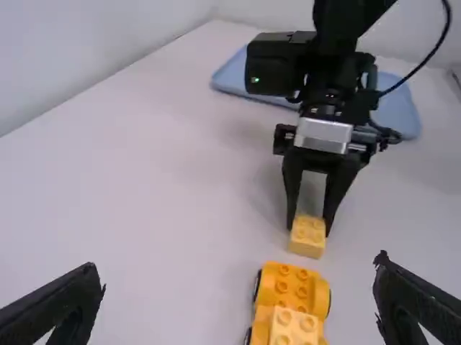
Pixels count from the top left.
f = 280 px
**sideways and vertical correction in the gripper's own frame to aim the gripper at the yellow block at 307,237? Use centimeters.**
7.0 to the right, 10.5 down

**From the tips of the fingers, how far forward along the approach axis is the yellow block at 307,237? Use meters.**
0.153

